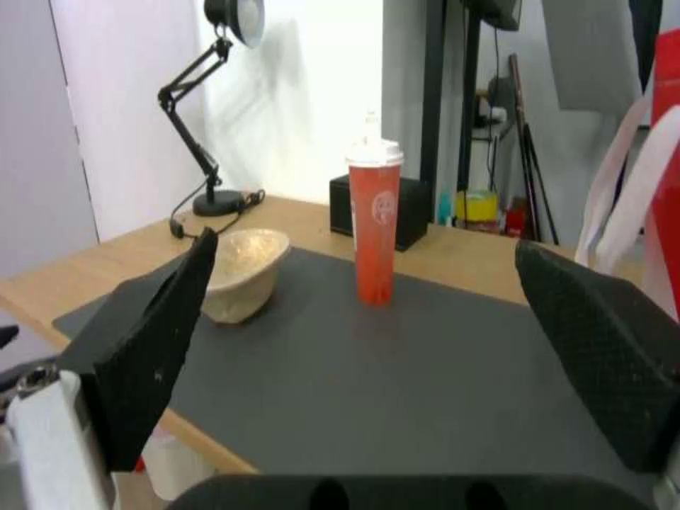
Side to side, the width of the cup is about 70 millimetres.
